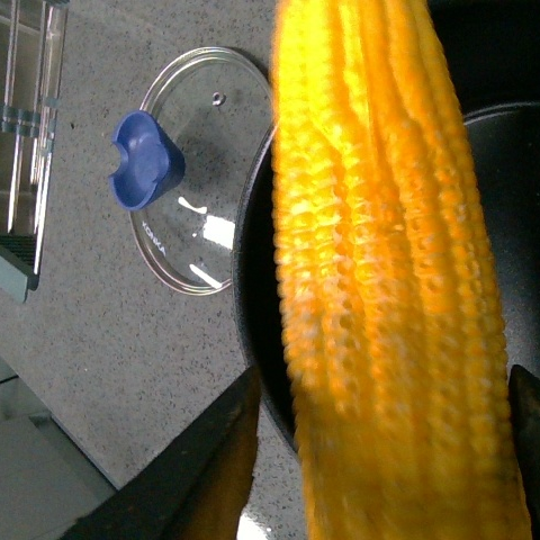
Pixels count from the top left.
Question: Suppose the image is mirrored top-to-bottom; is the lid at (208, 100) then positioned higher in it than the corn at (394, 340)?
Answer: No

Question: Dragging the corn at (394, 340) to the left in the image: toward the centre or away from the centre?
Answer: Toward the centre

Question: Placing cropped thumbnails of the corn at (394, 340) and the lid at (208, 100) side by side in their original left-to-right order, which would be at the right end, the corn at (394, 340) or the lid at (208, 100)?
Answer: The corn

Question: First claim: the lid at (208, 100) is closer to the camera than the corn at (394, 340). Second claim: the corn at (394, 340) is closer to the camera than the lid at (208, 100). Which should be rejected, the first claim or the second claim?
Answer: The first claim

